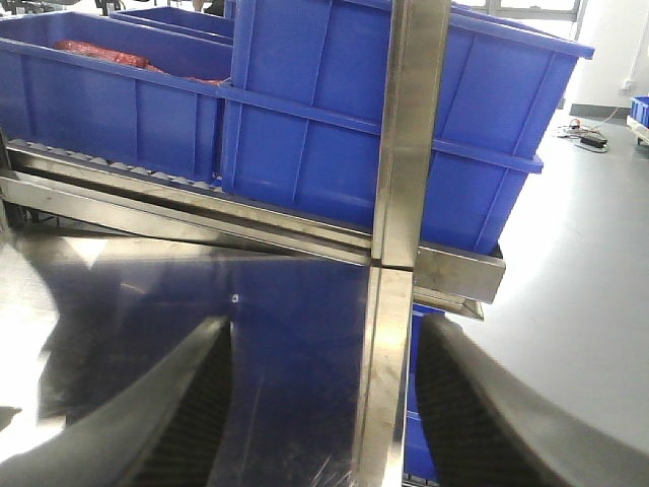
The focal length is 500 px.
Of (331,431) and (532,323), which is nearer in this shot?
(331,431)

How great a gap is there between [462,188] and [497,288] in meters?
0.158

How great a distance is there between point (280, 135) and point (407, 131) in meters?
0.219

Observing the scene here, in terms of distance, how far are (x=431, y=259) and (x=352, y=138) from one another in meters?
0.216

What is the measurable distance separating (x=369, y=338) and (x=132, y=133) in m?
0.549

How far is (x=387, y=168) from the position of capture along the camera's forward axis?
657 millimetres

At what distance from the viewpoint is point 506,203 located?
747mm

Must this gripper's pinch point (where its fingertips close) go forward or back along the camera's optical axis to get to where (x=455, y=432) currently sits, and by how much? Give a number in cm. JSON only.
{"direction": "back", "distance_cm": 2.6}

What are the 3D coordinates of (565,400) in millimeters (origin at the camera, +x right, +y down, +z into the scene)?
(711, 510, 1498)

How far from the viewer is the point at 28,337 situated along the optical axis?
0.543 meters

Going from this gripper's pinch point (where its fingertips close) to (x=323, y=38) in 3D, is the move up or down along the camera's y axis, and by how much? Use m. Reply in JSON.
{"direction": "up", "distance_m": 0.287}

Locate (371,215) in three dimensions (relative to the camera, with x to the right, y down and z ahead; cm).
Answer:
(7.5, -1.8, 78.6)

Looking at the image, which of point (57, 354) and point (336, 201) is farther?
point (336, 201)

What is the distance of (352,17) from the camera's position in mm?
666

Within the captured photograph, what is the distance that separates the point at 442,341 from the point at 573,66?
645mm

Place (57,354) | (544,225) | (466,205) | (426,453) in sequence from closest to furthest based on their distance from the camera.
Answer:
1. (57,354)
2. (466,205)
3. (426,453)
4. (544,225)

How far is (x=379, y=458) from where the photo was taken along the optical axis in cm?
42.3

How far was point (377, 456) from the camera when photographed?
42.4 centimetres

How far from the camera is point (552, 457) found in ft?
0.215

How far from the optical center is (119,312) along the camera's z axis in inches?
23.19

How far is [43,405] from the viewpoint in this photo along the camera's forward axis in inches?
18.19

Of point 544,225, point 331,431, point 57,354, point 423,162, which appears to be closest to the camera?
point 331,431

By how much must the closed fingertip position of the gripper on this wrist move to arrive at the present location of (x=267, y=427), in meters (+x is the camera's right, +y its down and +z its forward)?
(-0.050, 0.147, 0.328)

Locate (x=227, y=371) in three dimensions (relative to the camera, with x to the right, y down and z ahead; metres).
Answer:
(-0.022, 0.032, 0.114)

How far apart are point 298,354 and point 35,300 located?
1.066ft

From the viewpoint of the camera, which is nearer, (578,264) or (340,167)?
(340,167)

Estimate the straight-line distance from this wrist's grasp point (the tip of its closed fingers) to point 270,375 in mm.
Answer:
408
